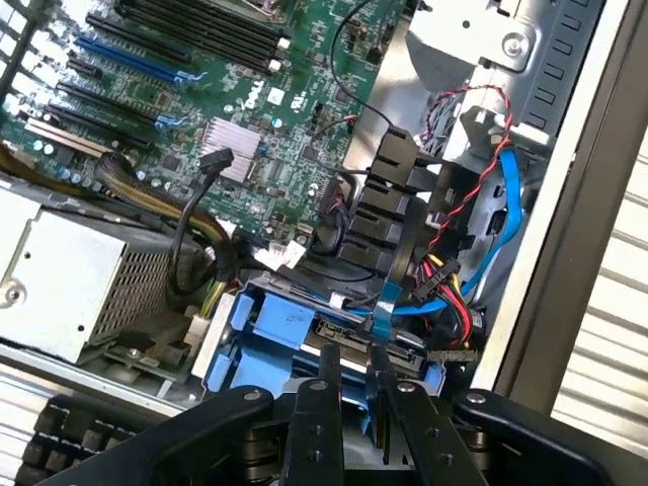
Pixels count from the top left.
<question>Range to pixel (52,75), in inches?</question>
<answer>13.2in.</answer>
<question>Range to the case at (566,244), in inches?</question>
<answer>7.8in.</answer>
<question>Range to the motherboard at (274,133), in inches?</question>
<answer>13.7in.</answer>
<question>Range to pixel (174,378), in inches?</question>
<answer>8.4in.</answer>
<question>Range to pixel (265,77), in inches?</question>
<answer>13.7in.</answer>
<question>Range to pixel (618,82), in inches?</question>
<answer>8.1in.</answer>
